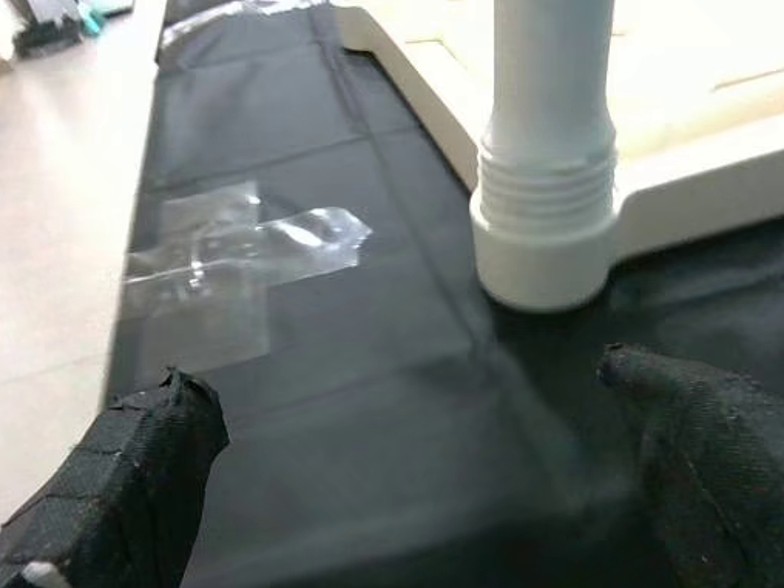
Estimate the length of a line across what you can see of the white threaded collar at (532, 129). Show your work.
True size ≈ 4.4 cm
Opposite edges: (485, 129), (615, 129)
Apparent size = 615 - 485 = 130 px
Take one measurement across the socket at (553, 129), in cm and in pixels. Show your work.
True size ≈ 4.3 cm
Opposite edges: (485, 129), (613, 130)
Apparent size = √((613 - 485)² + (130 - 129)²) = 128 px
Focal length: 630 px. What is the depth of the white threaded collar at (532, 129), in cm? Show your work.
Depth = focal length × true size / apparent size = 630 × 4.4 / 130 = 21.3 cm
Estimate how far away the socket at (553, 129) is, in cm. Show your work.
Depth = focal length × true size / apparent size = 630 × 4.3 / 128 = 21.2 cm
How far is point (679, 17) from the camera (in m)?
0.410
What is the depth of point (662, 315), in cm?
23.2
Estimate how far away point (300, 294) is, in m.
0.283
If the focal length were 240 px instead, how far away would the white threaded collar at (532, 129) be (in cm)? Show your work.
Depth = focal length × true size / apparent size = 240 × 4.4 / 130 = 8.1 cm
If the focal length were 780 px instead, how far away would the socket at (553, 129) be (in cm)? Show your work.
Depth = focal length × true size / apparent size = 780 × 4.3 / 128 = 26.2 cm
